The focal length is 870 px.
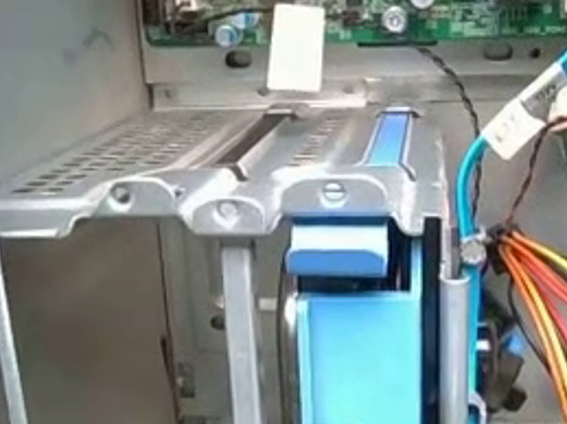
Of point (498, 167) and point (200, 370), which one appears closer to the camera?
point (498, 167)

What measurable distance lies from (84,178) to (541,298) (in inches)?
5.30

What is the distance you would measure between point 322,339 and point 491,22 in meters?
0.153

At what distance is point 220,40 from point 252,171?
0.316 feet

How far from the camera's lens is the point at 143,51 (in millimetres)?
297

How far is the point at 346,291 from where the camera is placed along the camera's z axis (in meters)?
0.151

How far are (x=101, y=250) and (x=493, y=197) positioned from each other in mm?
131

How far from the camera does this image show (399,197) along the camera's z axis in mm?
148

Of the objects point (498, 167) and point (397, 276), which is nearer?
point (397, 276)

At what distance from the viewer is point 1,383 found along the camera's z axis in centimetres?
15.5

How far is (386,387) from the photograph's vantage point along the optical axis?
6.03 inches

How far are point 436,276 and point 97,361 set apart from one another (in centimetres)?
12.9

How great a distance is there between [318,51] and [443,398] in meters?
0.103

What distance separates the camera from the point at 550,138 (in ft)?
0.931

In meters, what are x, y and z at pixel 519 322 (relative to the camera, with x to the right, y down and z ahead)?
(0.082, 0.038, 0.295)

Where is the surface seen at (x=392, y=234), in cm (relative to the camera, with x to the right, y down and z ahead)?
(1.9, 0.4, 15.0)

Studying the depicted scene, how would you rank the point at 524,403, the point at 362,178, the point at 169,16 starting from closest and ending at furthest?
the point at 362,178 → the point at 169,16 → the point at 524,403

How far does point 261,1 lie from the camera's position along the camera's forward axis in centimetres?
27.8

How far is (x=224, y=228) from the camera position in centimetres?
14.8

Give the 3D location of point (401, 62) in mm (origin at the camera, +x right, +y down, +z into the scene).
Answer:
(39, -49, 285)

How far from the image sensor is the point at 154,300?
0.309 metres

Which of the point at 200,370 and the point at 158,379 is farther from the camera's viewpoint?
the point at 200,370

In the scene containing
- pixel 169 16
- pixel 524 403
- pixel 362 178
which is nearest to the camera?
pixel 362 178
